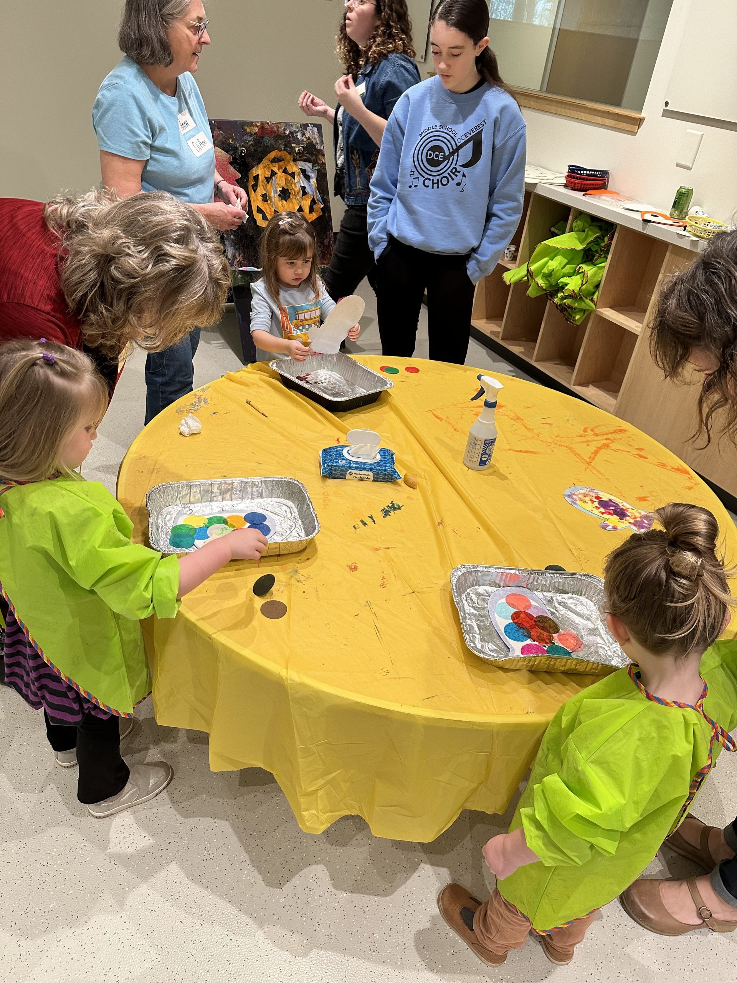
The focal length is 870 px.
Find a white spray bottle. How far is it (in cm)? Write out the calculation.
Location: (483, 427)
Edge pixels: (476, 470), (490, 376)
Span in the image = sqrt((490 - 476)^2 + (470 - 376)^2) = 95 px
True span ≈ 19.1 cm
Depth = focal length * true span / span in the image = 870 * 19.1 / 95 = 174.9 cm
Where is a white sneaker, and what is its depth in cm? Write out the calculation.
Location: (136, 789)
Edge pixels: (90, 815), (171, 767)
Span in the image = sqrt((171 - 90)^2 + (815 - 767)^2) = 94 px
True span ≈ 18.0 cm
Depth = focal length * true span / span in the image = 870 * 18.0 / 94 = 166.6 cm
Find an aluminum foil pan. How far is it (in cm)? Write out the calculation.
Location: (560, 604)
Edge pixels: (452, 590), (627, 659)
Span in the image = sqrt((627 - 452)^2 + (659 - 590)^2) = 188 px
True span ≈ 32.0 cm
Depth = focal length * true span / span in the image = 870 * 32.0 / 188 = 148.1 cm
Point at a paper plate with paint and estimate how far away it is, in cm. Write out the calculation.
Location: (530, 624)
Edge pixels: (489, 597), (572, 654)
Span in the image = sqrt((572 - 489)^2 + (654 - 597)^2) = 101 px
True span ≈ 16.6 cm
Depth = focal length * true span / span in the image = 870 * 16.6 / 101 = 143.0 cm
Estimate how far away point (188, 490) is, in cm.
159.5
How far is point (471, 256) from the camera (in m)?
2.421
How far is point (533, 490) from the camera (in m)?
1.747
